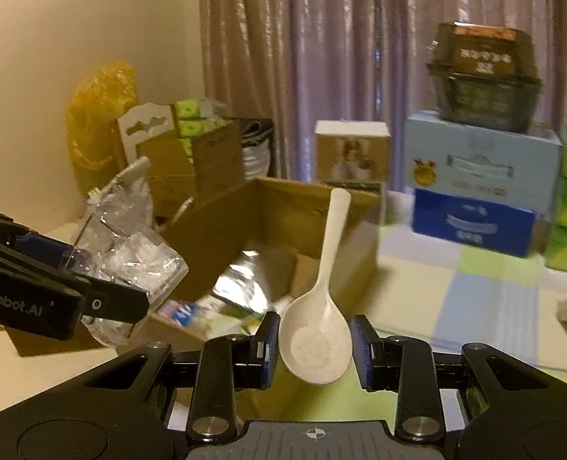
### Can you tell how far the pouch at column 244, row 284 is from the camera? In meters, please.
0.45 m

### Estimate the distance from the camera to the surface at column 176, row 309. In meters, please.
0.40 m

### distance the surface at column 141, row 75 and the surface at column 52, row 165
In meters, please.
0.66 m

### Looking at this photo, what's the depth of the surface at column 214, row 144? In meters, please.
1.33 m

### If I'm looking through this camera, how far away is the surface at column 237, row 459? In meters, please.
0.05 m

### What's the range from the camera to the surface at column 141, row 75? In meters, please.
1.67 m

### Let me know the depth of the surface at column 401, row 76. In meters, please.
1.42 m

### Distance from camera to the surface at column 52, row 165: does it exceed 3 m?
no

